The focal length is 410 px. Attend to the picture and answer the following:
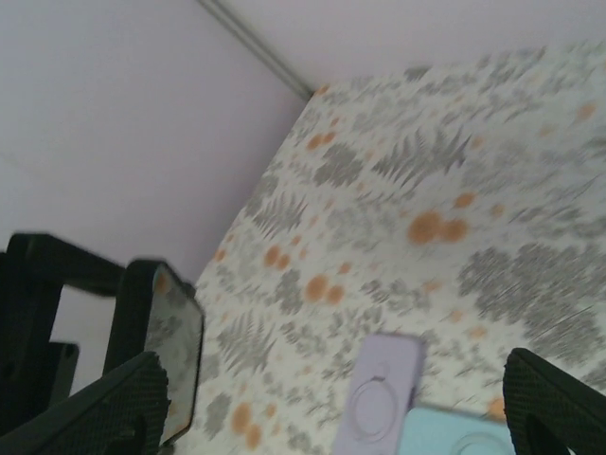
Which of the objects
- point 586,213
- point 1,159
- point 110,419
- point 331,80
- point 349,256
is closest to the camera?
point 110,419

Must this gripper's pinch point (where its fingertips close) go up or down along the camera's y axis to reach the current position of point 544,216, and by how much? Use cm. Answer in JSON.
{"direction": "up", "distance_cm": 4.5}

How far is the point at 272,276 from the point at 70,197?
401mm

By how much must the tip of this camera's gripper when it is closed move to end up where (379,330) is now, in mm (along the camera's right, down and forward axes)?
(76, 78, 348)

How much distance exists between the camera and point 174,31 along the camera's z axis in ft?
2.570

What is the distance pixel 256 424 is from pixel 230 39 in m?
0.712

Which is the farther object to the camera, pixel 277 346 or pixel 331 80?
pixel 331 80

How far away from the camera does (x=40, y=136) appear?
0.711 meters

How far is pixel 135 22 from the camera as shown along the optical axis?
748mm

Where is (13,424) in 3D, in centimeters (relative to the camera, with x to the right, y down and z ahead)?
(-14.4, 9.8, 21.0)

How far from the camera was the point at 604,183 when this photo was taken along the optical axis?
0.340 meters

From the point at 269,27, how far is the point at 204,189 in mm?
347

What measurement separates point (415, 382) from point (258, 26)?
737mm

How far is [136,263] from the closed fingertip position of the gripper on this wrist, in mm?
96

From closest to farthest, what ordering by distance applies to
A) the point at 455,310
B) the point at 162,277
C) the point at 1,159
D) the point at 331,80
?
the point at 162,277, the point at 455,310, the point at 1,159, the point at 331,80

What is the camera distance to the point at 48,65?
698 millimetres

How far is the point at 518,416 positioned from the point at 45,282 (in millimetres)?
219

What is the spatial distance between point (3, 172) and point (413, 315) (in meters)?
0.690

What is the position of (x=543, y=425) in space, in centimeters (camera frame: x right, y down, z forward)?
(4.7, 3.9, 7.5)

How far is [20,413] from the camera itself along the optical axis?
8.44 inches

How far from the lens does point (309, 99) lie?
0.940 metres

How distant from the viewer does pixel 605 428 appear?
5.7 centimetres

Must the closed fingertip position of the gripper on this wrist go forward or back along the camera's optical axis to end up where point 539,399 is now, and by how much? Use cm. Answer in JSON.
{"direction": "back", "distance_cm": 2.0}

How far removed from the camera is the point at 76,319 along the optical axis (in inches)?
31.49

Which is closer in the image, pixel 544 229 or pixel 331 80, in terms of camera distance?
pixel 544 229

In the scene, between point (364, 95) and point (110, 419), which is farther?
point (364, 95)

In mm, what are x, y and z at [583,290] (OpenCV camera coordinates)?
(227, 51, 311)
